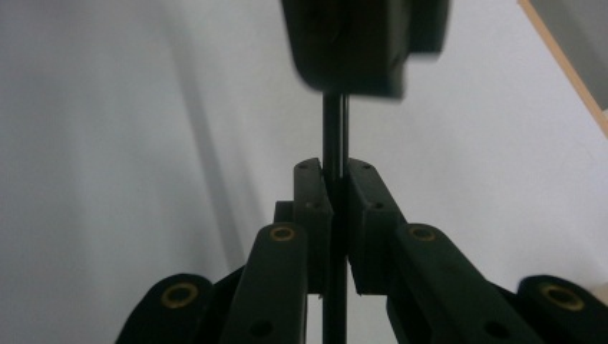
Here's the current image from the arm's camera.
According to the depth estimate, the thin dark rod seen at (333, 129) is 9.5 centimeters from the camera.
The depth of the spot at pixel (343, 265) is 9.4 centimeters.
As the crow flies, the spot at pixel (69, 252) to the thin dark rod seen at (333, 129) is 10.6 centimeters.
